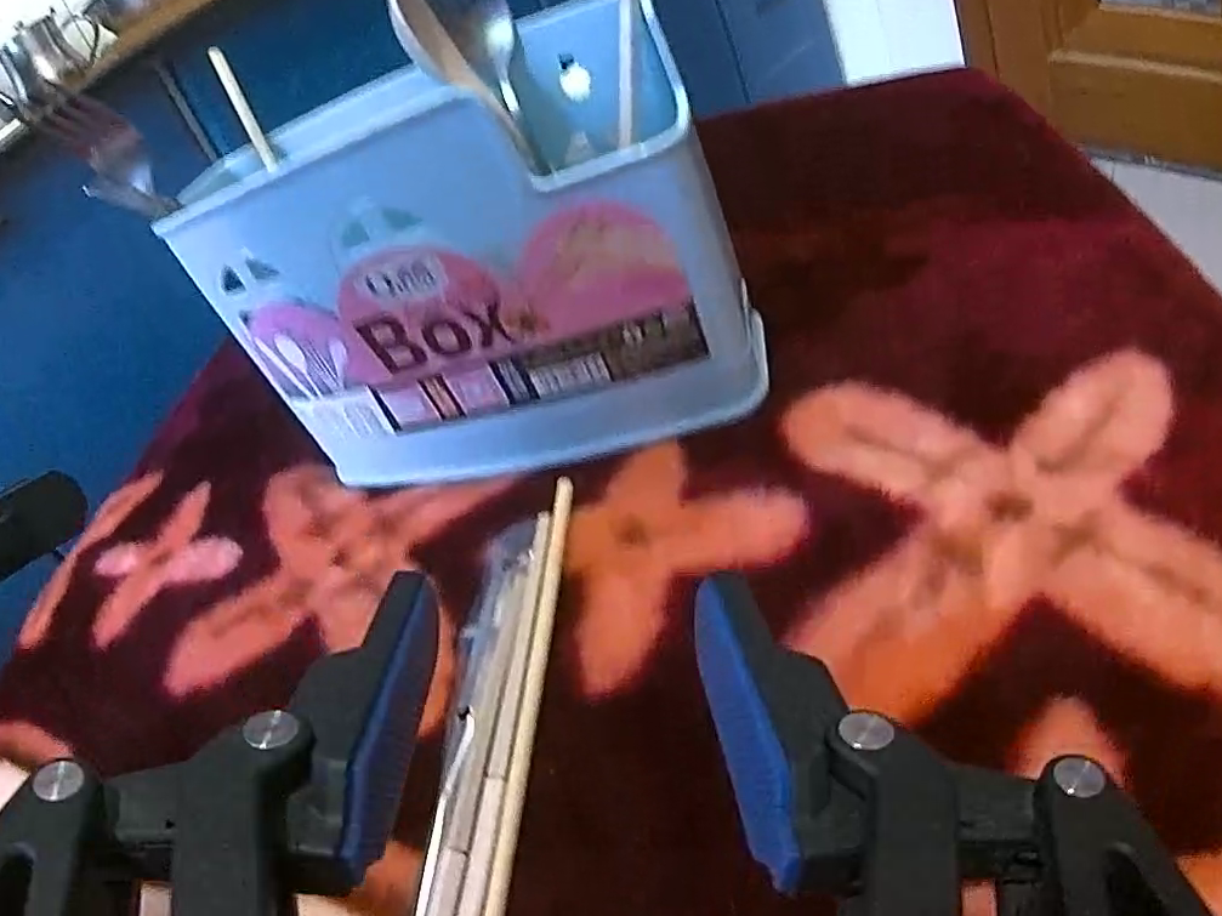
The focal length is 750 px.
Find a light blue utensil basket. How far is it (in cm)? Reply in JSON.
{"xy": [455, 312], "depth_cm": 23.9}
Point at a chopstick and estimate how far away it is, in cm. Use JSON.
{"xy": [254, 131], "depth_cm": 27.1}
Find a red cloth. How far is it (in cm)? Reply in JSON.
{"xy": [1022, 482], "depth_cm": 18.6}
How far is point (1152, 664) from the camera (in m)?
0.13
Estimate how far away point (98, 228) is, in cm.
58.8
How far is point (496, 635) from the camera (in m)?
0.21
